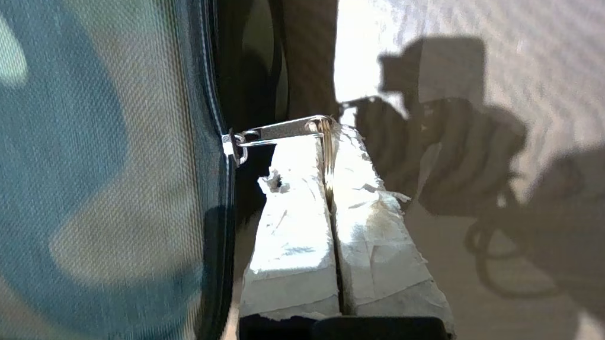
What's the z-distance of the spot at <53, 240> from the camera in meters?
=> 0.125 meters.
between the spot at <49, 329> and the spot at <313, 103> which is further from camera
=> My answer is the spot at <313, 103>.
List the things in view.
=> A camouflage fabric item with a zipper, a metal zipper pull, taped white gripper fingers, and shadows on a pale surface.
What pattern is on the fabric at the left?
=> Camouflage
What's the camera depth reading for the camouflage bag near <56, 145> in meters?
=> 0.113 meters.
Camera distance of the spot at <540, 224> in meters?
=> It's roughly 0.268 meters from the lens.
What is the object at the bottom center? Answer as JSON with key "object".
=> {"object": "gripper fingers wrapped in white tape"}
